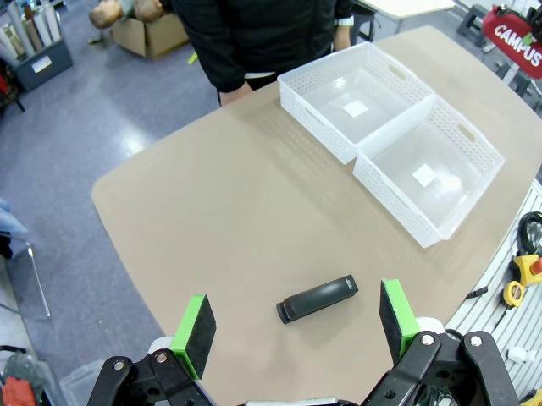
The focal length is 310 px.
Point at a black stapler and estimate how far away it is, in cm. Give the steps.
Position in the image: (318, 299)
Edge pixels: (279, 314), (354, 282)
Apparent size = √((354 - 279)² + (314 - 282)²) = 82 px
Real size ≈ 11.8 cm
Depth = focal length · real size / apparent size = 310 · 11.8 / 82 = 44.6 cm
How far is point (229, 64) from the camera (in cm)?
66.3
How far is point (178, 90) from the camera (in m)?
1.916
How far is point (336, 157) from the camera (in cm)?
57.4
